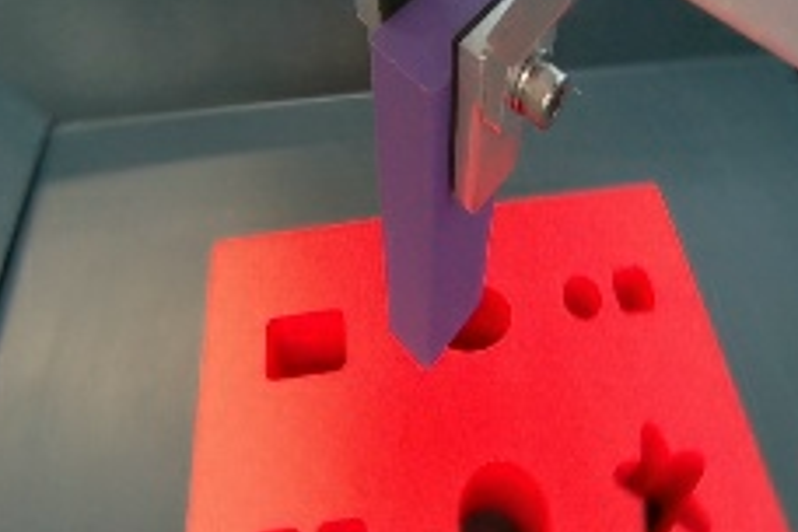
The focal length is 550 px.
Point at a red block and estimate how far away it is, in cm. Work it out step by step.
Position in the image: (579, 498)
Endpoints: (197, 444), (754, 444)
Apparent size = 754 - 197 = 557 px
Actual size ≈ 22.7 cm
Distance from the camera = focal length × actual size / apparent size = 550 × 22.7 / 557 = 22.4 cm
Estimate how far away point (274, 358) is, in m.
0.25
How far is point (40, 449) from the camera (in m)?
0.27
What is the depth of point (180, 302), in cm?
30.8
